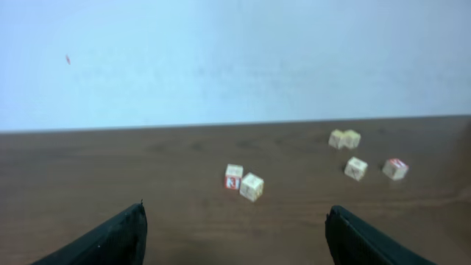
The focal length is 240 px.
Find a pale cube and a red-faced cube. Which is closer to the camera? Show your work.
Pale cube: at (394, 168), depth ≈ 48.6 cm
Red-faced cube: at (234, 171), depth ≈ 43.2 cm
Compare the depths: 43.2 < 48.6
Answer: red-faced cube
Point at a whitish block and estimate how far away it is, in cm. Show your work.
Pixel: (252, 182)
Edge pixels: (246, 197), (258, 176)
Apparent size = √((258 − 246)² + (197 − 176)²) = 24 px
Actual size ≈ 4.1 cm
Distance = focal length × actual size / apparent size = 240 × 4.1 / 24 = 41.0 cm
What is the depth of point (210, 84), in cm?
58.1
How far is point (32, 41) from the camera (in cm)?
46.2
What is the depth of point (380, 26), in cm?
59.9
